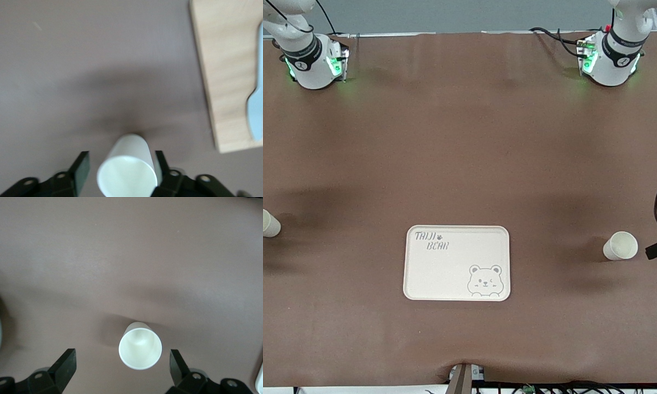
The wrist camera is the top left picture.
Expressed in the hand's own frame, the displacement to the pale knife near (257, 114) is 19.4 centimeters right, 2.9 centimeters up and 6.9 centimeters forward.
